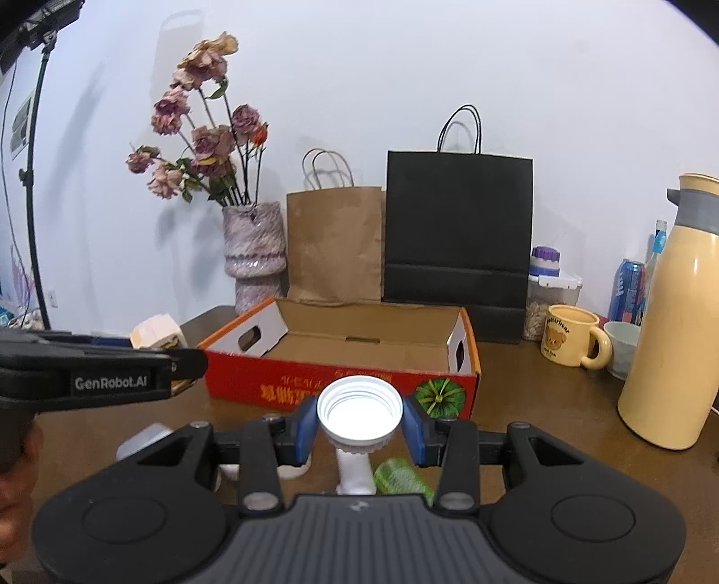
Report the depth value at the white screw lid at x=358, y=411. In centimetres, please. 14.3 cm
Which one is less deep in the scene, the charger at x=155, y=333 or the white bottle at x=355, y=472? the charger
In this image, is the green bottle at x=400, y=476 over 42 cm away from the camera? no
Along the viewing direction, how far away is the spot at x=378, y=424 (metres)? 0.137 m
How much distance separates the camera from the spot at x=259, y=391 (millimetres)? 380 mm
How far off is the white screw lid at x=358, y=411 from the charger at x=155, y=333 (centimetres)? 13.6 cm
